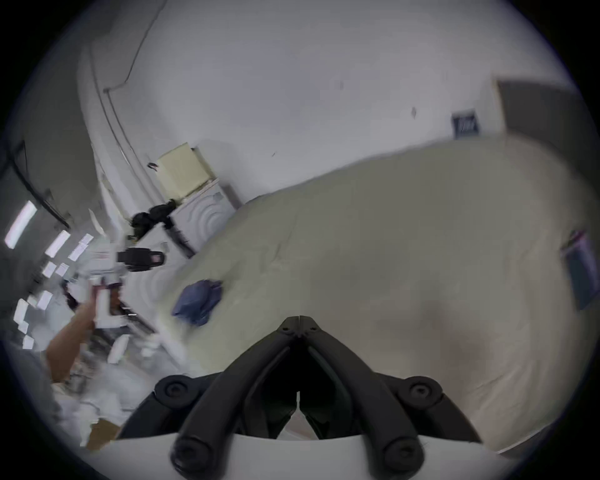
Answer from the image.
Guess how far the point at (403, 327) is from the lens. Round it. Write numbers in words.
Answer: twenty-four centimetres
Looking at this photo, what's the depth of the point at (203, 202)? Round it. Write numbers in words.
Answer: one hundred thirty-two centimetres
How far back from the lens is the point at (201, 100)? Round it. Write numbers in words.
Answer: one hundred four centimetres
What's the range from the camera to the point at (219, 298)? Round it. Write numbers in words.
Answer: fifty-two centimetres
